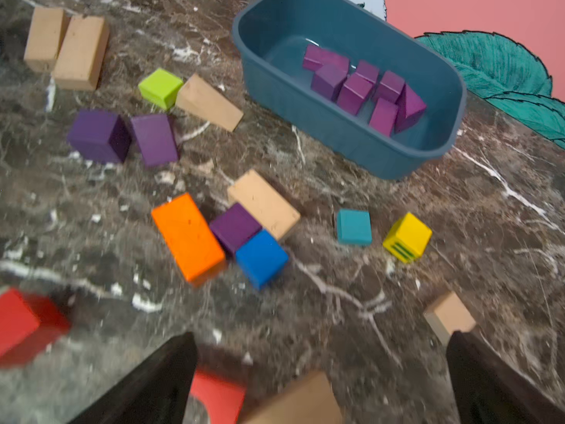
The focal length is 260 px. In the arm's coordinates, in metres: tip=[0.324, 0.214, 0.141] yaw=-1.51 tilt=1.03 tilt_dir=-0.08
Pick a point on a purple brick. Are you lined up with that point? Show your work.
Purple brick: pixel (98, 136)
Spot straight below the gripper: (281, 358)
Offset right in the image ≈ -0.164 m
Offset up in the image ≈ 0.141 m
Image right, in the arm's axes = (cos(yaw), sin(yaw)) = (cos(-1.51), sin(-1.51)) = (0.061, -0.998)
Image up, in the arm's axes = (-sin(yaw), cos(yaw)) = (0.998, 0.061)
Move = offset right · image right + offset up · image up = -0.164 · (0.061, -0.998) + 0.141 · (0.998, 0.061) = (0.131, 0.172) m
Goal = tip + move = (0.324, 0.214) + (0.131, 0.172) = (0.455, 0.386) m
Distance to move = √(0.131² + 0.172²) = 0.216 m
Lined up (within 0.02 m)? 0.216 ≥ 0.02, so no
